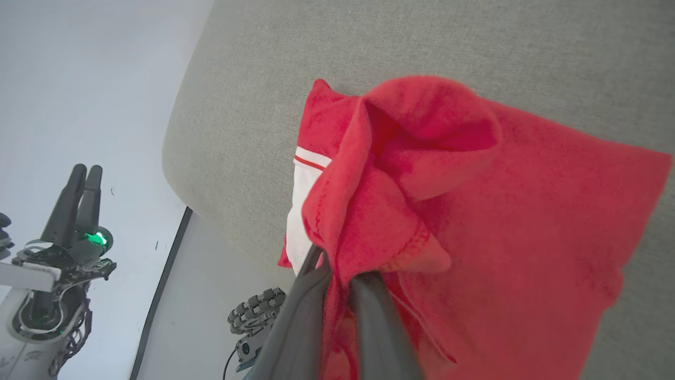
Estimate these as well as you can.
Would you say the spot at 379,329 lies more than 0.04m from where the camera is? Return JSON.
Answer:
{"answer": true}
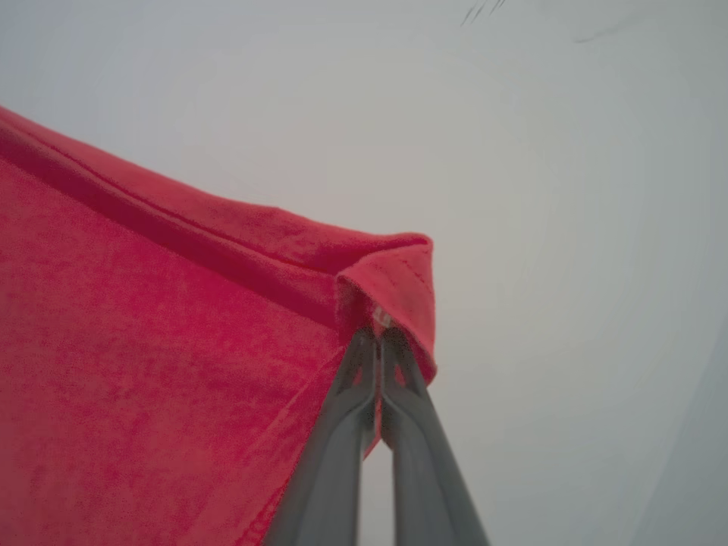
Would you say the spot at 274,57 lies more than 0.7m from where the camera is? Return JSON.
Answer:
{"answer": false}
